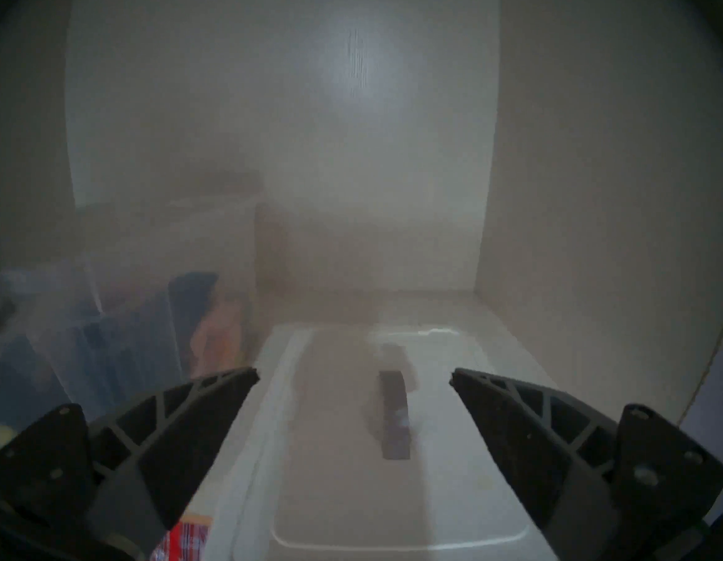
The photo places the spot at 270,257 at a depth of twenty-six inches.
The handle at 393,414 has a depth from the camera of twelve inches.
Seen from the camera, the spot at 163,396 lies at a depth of three inches.
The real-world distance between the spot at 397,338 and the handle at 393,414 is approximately seven inches.
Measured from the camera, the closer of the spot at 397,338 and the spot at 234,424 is the spot at 234,424.
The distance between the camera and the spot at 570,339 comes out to fourteen inches.
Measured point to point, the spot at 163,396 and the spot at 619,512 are four inches apart.
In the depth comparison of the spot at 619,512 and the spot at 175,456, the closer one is the spot at 619,512.
